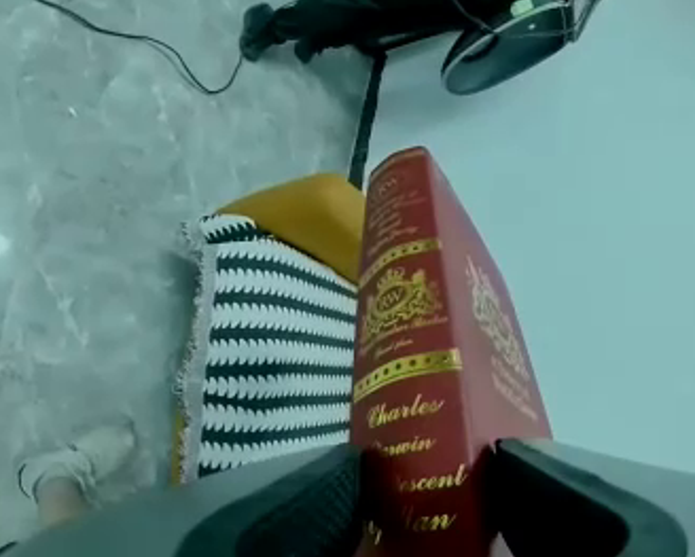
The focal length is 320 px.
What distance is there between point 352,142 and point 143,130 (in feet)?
2.76

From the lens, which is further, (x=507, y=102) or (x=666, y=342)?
(x=507, y=102)

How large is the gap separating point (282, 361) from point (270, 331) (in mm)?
63

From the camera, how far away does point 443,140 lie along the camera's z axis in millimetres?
1118

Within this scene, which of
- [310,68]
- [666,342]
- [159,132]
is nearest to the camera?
[666,342]

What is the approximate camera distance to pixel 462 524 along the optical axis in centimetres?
6.6

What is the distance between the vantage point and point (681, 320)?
20.76 inches

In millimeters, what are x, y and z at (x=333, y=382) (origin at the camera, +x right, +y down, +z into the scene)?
(-36, 237, 718)

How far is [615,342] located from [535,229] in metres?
0.40

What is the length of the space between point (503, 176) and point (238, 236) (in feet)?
2.70

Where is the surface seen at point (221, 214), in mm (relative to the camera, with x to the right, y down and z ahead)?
(-253, -126, 637)

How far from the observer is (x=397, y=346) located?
10.1cm

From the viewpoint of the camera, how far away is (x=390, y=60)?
142.7 centimetres

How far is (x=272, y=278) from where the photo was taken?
2.109ft

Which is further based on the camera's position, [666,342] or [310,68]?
[310,68]

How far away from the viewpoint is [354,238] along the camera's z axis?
2.064ft

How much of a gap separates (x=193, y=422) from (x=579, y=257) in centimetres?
98.2

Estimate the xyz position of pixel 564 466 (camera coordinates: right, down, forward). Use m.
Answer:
(0.047, 0.043, 0.054)

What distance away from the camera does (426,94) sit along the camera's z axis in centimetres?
123.0

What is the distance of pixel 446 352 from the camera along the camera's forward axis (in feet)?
0.30

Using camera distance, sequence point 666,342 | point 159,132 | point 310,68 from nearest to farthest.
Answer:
point 666,342 → point 159,132 → point 310,68

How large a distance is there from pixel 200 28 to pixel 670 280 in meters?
1.59

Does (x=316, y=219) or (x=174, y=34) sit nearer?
(x=316, y=219)
